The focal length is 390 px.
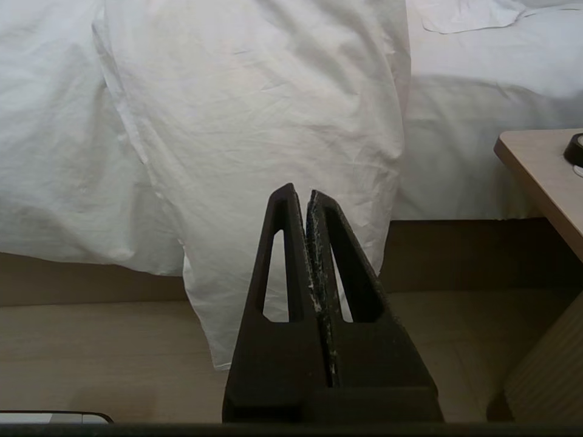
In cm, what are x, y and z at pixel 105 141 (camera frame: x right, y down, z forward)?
(-21.8, -9.0, 45.3)

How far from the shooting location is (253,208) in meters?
0.411

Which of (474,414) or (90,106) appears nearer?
(90,106)

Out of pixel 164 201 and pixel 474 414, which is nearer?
pixel 164 201

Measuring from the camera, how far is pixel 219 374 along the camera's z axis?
29.88 inches

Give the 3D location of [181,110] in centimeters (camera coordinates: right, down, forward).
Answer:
(-11.0, -10.8, 38.9)

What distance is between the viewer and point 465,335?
2.694 ft

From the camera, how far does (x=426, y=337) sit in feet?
2.676

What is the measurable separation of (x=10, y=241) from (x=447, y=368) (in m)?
0.771

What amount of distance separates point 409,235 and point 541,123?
1.030 ft

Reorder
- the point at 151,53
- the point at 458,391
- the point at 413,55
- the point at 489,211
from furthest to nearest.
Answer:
1. the point at 458,391
2. the point at 489,211
3. the point at 413,55
4. the point at 151,53

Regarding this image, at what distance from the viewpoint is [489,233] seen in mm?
775

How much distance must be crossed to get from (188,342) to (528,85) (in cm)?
72.6

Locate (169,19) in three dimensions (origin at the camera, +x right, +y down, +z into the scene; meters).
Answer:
(-0.123, -0.199, 0.388)

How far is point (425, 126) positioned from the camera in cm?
50.7

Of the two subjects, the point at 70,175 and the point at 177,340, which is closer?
the point at 70,175

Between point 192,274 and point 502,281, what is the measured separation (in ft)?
2.382

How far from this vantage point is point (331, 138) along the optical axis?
0.410m

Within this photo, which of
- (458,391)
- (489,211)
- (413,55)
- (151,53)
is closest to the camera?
(151,53)

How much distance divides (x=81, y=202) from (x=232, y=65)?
25.1 cm

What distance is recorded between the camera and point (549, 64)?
1.608 ft

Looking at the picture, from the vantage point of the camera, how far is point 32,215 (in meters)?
0.463

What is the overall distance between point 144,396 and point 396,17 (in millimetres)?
738
